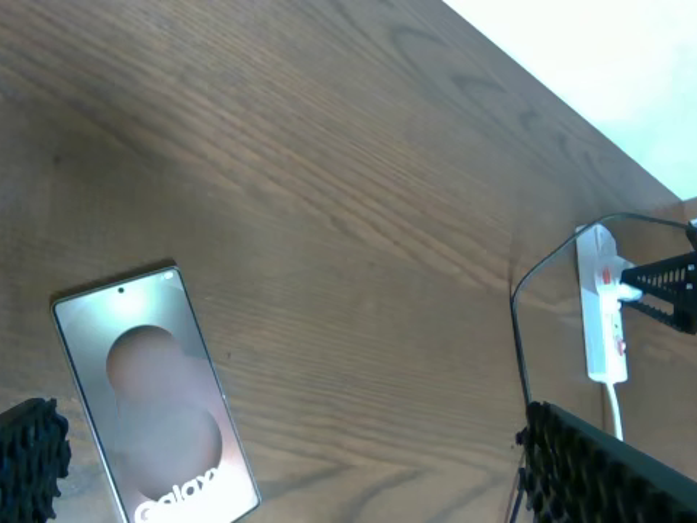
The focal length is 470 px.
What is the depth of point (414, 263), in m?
0.444
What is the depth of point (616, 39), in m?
0.606
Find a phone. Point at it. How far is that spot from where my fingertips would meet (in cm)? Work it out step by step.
Where the fingertips would meet: pixel (299, 429), depth ≈ 9.5 cm
Phone: pixel (157, 408), depth ≈ 27.9 cm
Forward = object depth - fingertip depth = 27.9 - 9.5 = 18.4 cm
Right of the fingertips ≈ -8.6 cm
Down from the fingertips ≈ 5.3 cm
Total distance = √(forward² + right² + down²) = √(18.4² + (-8.6)² + 5.3²) = 21.0 cm
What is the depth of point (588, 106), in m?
0.724
